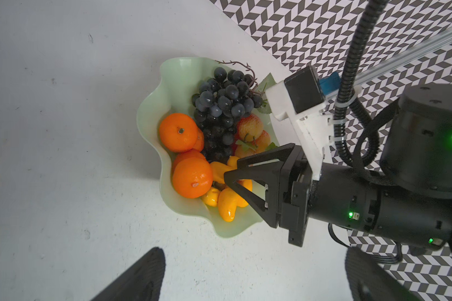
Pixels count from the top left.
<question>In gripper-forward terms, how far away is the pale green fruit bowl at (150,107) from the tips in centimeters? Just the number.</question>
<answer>11.9</answer>
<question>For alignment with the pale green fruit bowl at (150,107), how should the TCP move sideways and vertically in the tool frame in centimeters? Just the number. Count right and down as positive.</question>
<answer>-9.5, -3.6</answer>
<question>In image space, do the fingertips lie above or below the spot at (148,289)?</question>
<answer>above</answer>
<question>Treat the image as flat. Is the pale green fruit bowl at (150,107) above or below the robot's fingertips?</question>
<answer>above</answer>
